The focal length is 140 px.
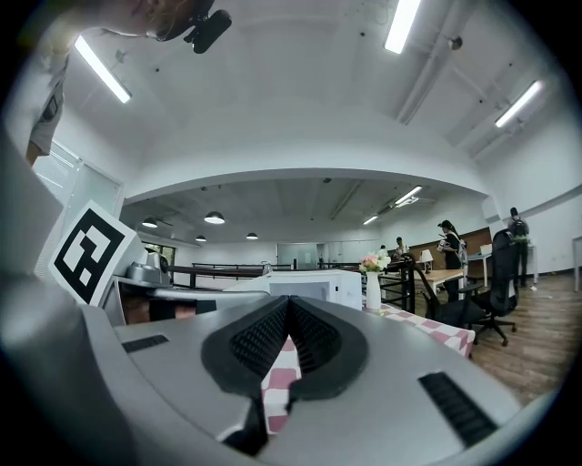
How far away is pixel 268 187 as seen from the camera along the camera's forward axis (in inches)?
137.11

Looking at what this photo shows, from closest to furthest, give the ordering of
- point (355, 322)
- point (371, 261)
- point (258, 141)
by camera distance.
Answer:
point (355, 322) → point (371, 261) → point (258, 141)

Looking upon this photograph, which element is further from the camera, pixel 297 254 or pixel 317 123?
pixel 297 254

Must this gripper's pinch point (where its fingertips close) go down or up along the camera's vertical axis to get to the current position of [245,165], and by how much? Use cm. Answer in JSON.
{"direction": "up", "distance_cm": 86.8}

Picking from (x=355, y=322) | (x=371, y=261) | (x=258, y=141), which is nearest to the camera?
(x=355, y=322)

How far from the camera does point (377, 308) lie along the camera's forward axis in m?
0.669

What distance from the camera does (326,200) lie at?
4.205 meters

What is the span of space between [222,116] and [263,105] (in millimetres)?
688

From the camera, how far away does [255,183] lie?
3309mm

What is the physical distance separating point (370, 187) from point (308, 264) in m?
3.426

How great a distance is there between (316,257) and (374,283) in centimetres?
452.8

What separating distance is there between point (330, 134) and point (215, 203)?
147.51 inches

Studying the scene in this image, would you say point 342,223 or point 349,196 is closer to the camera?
point 349,196

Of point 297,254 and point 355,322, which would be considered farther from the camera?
point 297,254

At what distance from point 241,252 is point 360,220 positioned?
4756mm

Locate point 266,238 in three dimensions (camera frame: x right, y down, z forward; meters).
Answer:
(-0.941, 0.328, 4.968)

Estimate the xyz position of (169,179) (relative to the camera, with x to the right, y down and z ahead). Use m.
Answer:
(-1.861, -0.761, 1.596)

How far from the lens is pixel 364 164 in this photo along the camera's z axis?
61.11 inches

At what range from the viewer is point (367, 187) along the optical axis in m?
3.562

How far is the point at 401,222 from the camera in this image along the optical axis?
163.52 inches

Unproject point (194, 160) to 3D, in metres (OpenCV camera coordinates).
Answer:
(-1.450, -1.023, 1.642)

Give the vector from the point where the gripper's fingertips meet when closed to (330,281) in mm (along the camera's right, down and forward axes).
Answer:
(182, 185, 490)

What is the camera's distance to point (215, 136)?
1.687 m

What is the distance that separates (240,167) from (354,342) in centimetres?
188.0

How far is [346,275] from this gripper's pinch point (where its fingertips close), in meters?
0.548

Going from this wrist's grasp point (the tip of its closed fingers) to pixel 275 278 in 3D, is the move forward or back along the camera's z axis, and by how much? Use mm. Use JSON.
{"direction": "forward", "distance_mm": 487}

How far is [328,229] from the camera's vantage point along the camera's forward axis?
16.417ft
